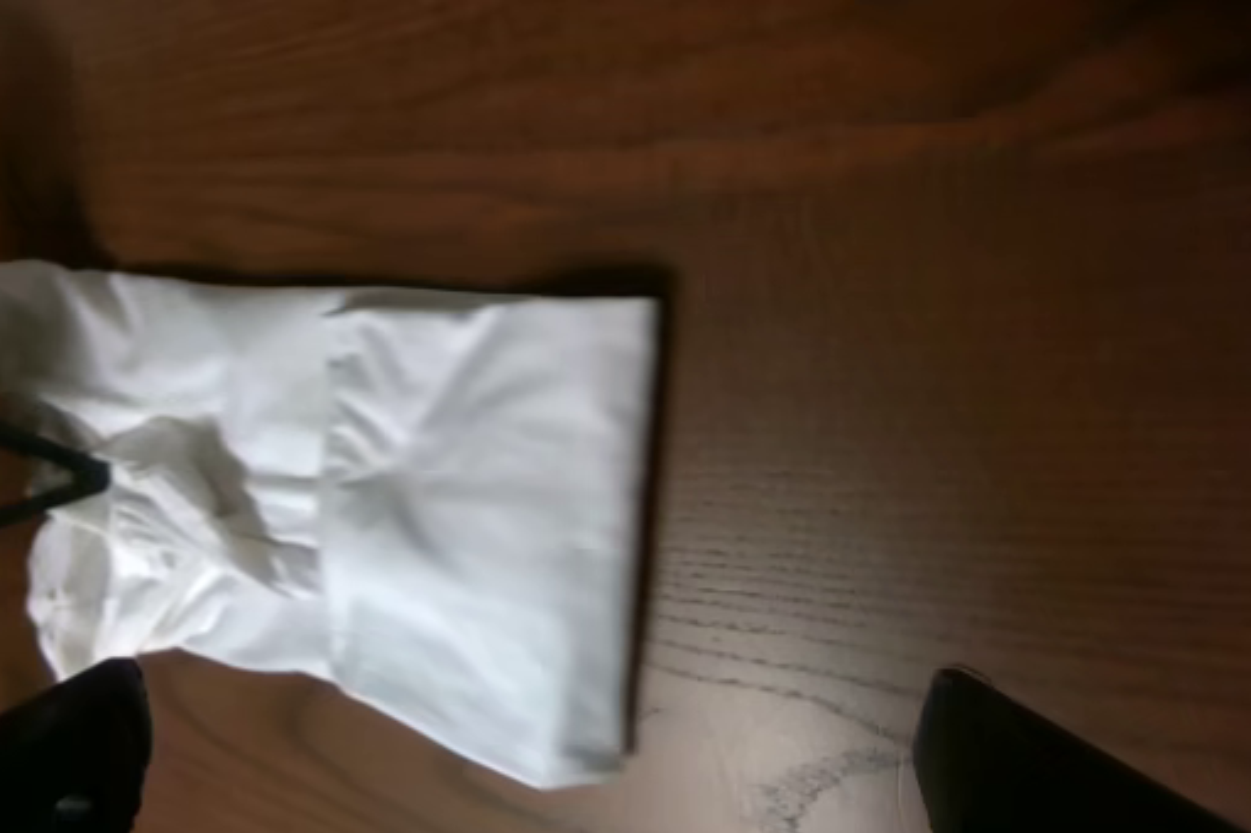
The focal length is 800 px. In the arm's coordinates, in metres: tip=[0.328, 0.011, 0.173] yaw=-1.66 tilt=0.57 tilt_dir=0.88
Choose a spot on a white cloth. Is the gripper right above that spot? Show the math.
White cloth: at (358, 527)
Where the gripper would land: (802, 486)
Gap right in the image ≈ -0.173 m
Gap up in the image ≈ -0.031 m
Image right, in the arm's axes = (cos(yaw), sin(yaw)) = (cos(-1.66), sin(-1.66)) = (-0.089, -0.996)
Image up, in the arm's axes = (-sin(yaw), cos(yaw)) = (0.996, -0.089)
Move = gap right × image right + gap up × image up = -0.173 × (-0.089, -0.996) + (-0.031) × (0.996, -0.089) = (-0.015, 0.175) m
Goal = tip + move = (0.328, 0.011) + (-0.015, 0.175) = (0.313, 0.186) m
Length of the move = √((-0.015)² + 0.175²) = 0.176 m
Lined up (within 0.02 m)? 0.176 ≥ 0.02, so no
